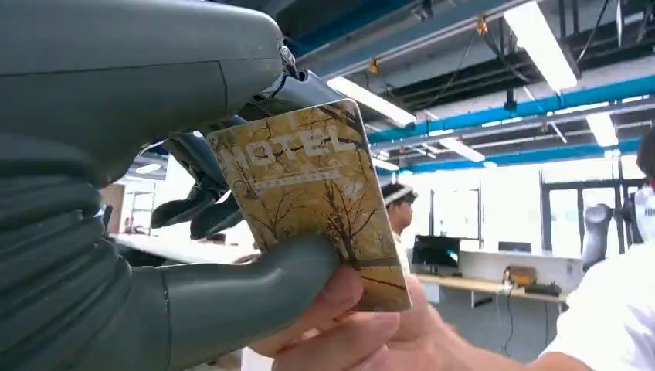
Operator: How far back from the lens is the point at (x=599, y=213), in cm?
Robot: 149.3 centimetres
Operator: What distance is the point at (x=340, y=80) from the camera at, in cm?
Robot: 306.8 centimetres
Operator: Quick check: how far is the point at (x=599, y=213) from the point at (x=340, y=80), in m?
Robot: 2.211 metres
